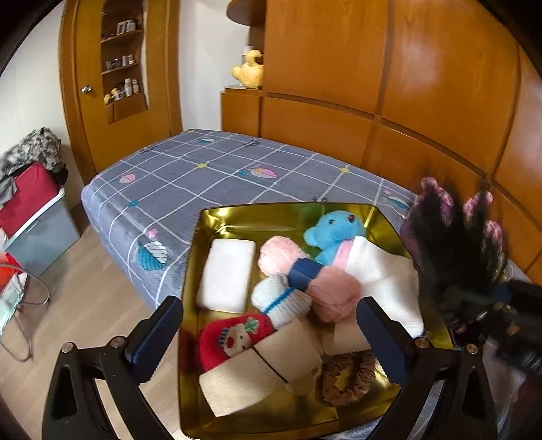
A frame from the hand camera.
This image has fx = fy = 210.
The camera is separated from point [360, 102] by 0.45 m.
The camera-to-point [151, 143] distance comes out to 1.49 m.
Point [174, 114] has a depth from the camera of 1.53 m.
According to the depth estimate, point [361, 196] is 0.43 m from the camera.
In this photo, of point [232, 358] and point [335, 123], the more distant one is point [335, 123].
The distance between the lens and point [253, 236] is 0.32 m.
